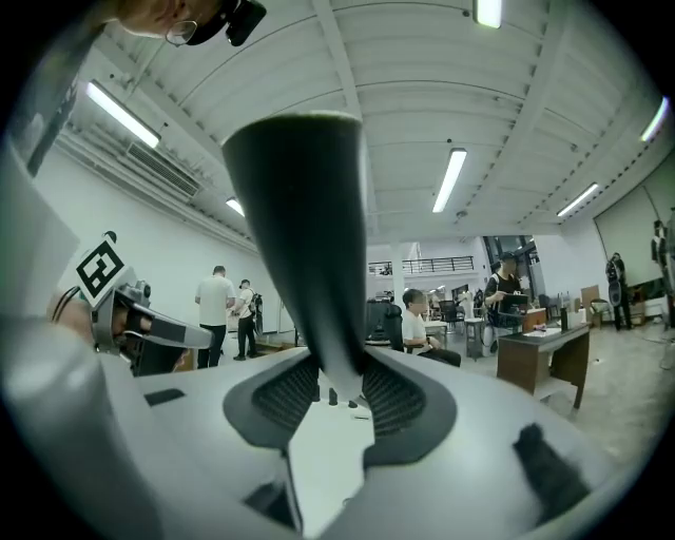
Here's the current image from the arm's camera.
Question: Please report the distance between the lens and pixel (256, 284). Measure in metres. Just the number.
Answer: 4.34

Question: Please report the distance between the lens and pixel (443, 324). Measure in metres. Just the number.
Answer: 2.57

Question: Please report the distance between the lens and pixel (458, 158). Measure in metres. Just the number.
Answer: 1.32

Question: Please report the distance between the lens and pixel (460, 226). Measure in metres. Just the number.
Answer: 3.17

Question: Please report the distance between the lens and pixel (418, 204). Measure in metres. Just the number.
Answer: 2.70

